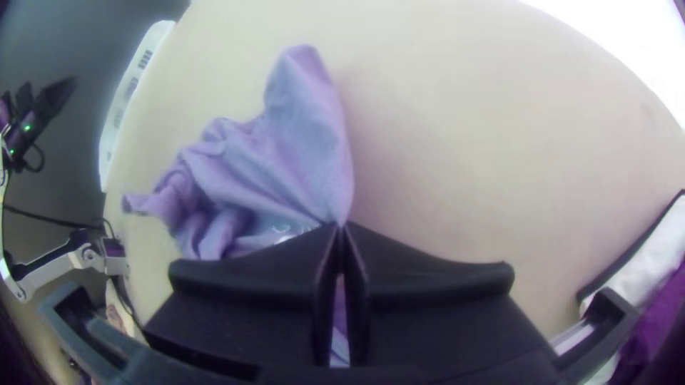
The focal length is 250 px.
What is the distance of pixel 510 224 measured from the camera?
0.142 m

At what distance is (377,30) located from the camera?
214mm

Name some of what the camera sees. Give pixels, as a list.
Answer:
- shirt (285,157)

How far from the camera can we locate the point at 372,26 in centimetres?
21.7

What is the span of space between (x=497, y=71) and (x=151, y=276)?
1.804ft

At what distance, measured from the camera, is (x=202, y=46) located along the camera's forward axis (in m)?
0.346

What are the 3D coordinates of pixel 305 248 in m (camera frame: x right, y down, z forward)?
(-0.011, 0.024, 0.066)

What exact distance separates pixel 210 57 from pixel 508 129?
403 mm

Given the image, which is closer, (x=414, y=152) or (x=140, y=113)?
(x=414, y=152)

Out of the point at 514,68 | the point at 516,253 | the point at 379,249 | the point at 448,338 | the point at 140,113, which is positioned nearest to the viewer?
the point at 448,338

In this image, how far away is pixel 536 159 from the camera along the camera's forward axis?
5.57 inches

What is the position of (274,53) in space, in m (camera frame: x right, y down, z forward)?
(-0.081, -0.131, 0.261)

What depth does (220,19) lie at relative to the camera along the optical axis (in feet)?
1.136

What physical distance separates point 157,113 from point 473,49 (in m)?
0.511

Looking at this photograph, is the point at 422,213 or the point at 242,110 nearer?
the point at 422,213

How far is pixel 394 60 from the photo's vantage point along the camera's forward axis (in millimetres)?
201

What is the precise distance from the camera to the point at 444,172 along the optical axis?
168 mm

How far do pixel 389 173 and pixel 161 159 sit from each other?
0.363 m
